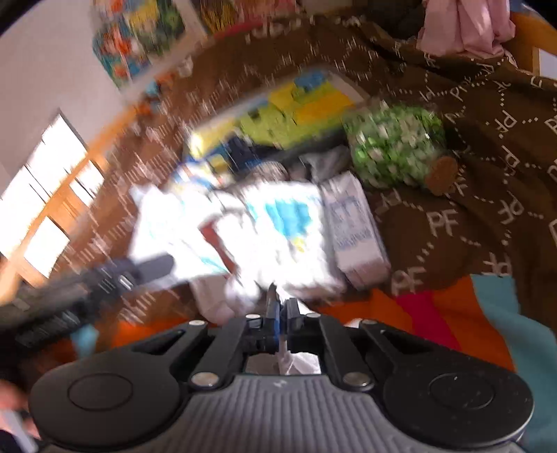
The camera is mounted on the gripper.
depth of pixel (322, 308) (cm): 24
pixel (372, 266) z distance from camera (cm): 21
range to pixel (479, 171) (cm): 21
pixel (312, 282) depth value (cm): 23
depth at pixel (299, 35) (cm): 49
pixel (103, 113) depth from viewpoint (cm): 106
